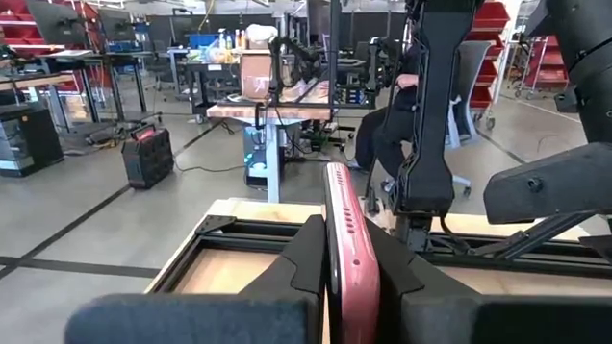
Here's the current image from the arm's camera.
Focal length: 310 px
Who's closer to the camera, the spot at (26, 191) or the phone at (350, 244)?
The phone at (350, 244) is closest.

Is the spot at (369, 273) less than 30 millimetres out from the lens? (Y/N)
N

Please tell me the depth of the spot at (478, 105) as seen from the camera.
374.0 centimetres.

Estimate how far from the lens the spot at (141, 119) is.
I'd say 418.7 centimetres.

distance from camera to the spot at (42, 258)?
174.2 centimetres.

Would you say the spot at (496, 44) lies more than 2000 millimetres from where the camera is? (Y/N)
Y

